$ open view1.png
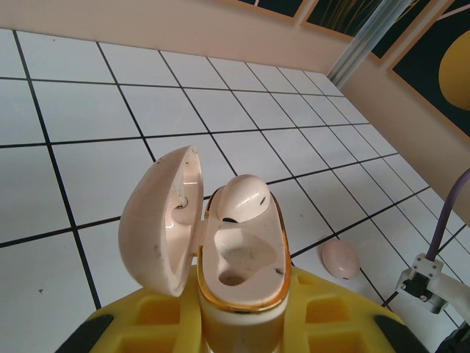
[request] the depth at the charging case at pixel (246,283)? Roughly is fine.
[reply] 7 centimetres.
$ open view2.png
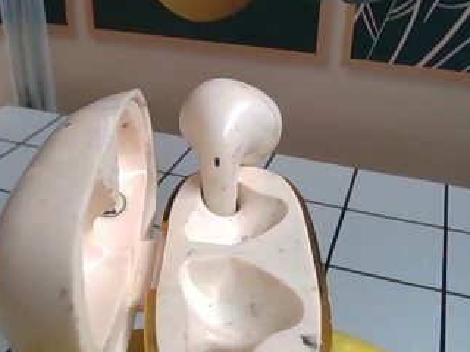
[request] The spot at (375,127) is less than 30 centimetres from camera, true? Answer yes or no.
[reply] No.
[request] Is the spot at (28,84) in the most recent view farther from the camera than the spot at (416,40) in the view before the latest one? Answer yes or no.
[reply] Yes.
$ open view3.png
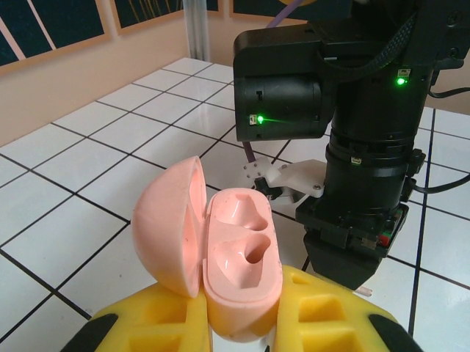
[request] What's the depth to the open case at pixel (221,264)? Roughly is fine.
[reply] 7 centimetres.
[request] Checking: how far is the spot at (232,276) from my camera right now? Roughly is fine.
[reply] 7 centimetres.
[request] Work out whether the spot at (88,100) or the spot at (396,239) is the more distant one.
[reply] The spot at (88,100).
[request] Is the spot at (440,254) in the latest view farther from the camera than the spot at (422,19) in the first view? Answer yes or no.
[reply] No.
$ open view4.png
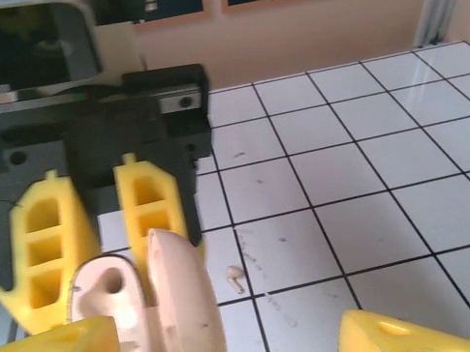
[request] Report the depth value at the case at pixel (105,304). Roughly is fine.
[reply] 11 centimetres.
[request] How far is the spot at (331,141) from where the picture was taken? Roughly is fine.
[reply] 56 centimetres.
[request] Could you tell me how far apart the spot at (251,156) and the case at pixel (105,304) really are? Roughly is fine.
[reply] 45 centimetres.
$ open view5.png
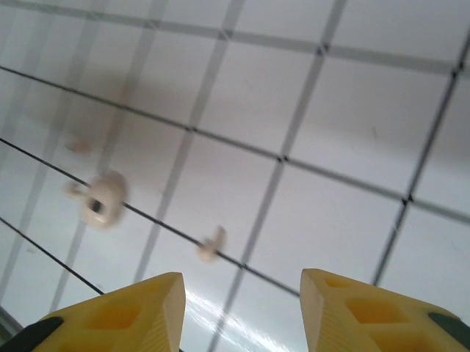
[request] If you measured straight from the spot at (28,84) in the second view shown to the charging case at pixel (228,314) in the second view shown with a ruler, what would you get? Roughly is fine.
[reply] 83 centimetres.
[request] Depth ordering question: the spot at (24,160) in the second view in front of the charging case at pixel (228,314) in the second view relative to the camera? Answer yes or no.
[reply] No.
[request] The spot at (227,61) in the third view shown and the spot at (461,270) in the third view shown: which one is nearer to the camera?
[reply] The spot at (461,270) in the third view shown.
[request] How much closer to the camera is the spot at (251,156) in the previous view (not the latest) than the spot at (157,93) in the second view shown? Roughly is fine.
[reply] 24 centimetres.
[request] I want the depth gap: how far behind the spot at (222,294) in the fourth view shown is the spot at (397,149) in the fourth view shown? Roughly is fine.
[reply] 14 centimetres.
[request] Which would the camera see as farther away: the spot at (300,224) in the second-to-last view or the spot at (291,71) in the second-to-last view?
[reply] The spot at (291,71) in the second-to-last view.
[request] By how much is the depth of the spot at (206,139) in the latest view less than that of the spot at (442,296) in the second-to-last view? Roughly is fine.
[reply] 10 centimetres.
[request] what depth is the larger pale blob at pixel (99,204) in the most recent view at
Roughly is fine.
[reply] 30 centimetres.
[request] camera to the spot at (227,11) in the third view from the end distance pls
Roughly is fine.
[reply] 71 centimetres.
